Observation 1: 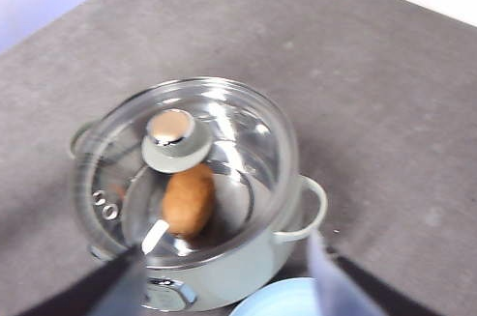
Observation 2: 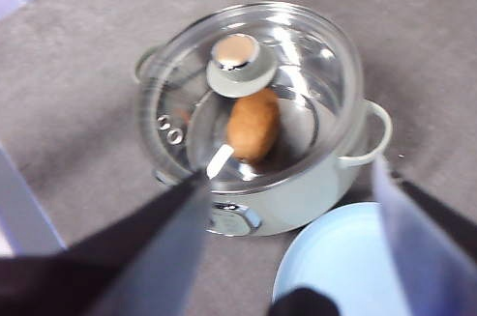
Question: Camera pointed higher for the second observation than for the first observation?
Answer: no

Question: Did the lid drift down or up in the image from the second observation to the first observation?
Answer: down

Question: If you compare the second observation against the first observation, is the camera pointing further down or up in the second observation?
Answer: down

